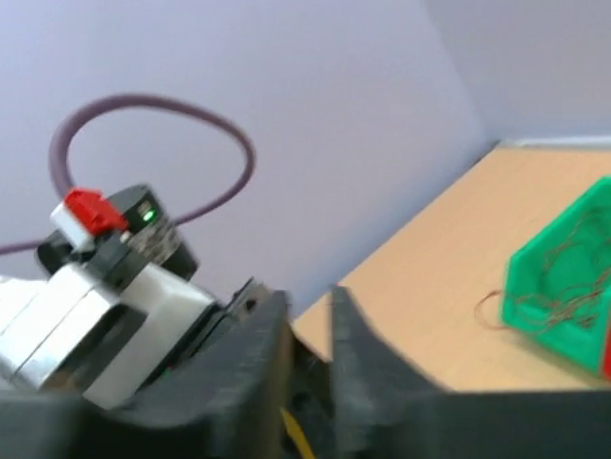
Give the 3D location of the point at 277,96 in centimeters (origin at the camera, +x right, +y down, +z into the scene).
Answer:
(-4.2, -20.0, 80.4)

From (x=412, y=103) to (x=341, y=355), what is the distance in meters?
0.849

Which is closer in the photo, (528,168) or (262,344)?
(262,344)

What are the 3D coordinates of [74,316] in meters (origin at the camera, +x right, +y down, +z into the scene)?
(-0.077, 0.029, 0.179)

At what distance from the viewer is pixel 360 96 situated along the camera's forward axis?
33.69 inches

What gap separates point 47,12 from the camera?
0.674m

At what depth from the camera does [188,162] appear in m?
0.773

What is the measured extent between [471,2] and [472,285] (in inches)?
17.22

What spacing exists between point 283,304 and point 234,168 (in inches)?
27.01

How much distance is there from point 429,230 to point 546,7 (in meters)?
0.343

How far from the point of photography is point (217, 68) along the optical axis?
0.766 meters

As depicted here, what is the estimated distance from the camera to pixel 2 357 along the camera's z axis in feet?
0.572

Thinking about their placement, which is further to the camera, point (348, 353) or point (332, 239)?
point (332, 239)

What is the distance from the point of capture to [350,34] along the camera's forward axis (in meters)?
0.831

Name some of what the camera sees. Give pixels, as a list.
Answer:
- yellow cable (298, 438)

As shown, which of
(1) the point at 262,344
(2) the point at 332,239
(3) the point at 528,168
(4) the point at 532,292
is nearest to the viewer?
(1) the point at 262,344

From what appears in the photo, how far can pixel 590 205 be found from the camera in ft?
1.689

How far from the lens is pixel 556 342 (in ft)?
1.481
